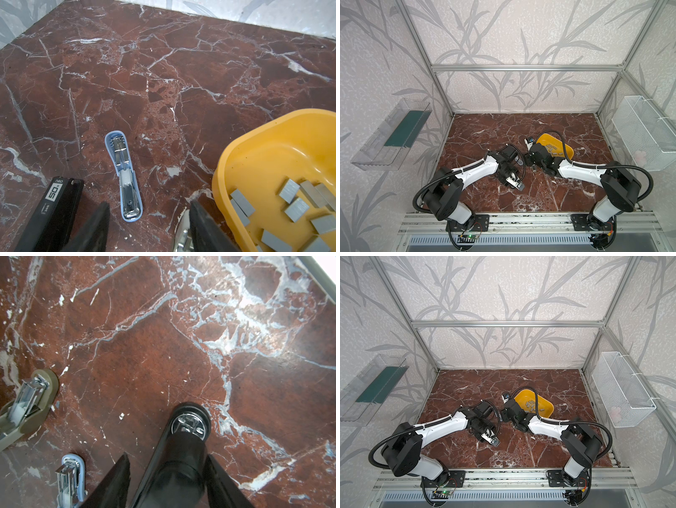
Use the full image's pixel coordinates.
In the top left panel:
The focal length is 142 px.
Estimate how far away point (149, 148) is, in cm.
22.5
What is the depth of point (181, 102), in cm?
25.5
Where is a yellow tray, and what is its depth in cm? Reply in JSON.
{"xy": [287, 147], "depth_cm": 19.7}
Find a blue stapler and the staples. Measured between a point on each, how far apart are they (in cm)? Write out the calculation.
Blue stapler: at (123, 174), depth ≈ 19.6 cm
Staples: at (298, 209), depth ≈ 16.4 cm
Difference across the image ≈ 20.9 cm
Depth difference = 19.6 - 16.4 = 3.2 cm
Distance = √(difference across the image² + depth difference²) = √(20.9² + 3.2²) = 21.1 cm
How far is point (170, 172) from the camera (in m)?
0.206
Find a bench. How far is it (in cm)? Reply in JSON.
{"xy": [169, 76], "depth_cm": 28.6}
